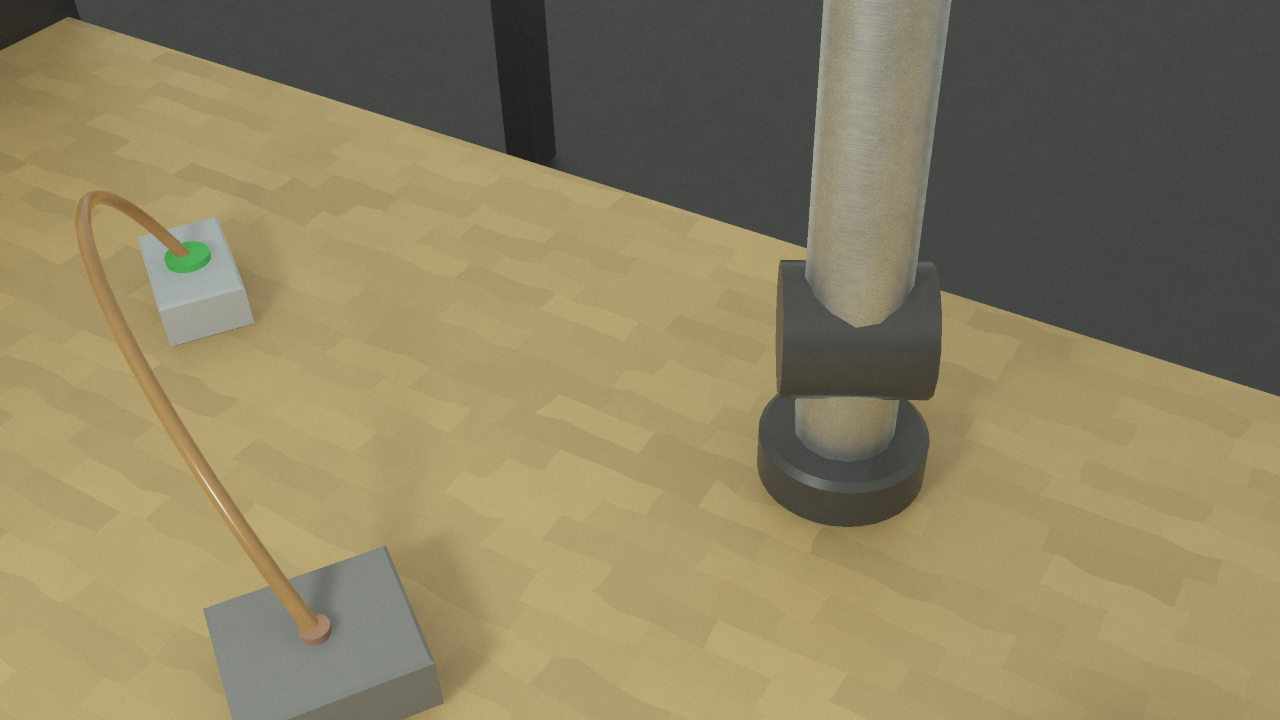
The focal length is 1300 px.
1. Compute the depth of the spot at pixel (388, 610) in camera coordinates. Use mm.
approx. 645 millimetres
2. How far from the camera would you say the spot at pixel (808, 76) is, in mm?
approx. 2675 millimetres
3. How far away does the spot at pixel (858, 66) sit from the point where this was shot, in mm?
approx. 574 millimetres
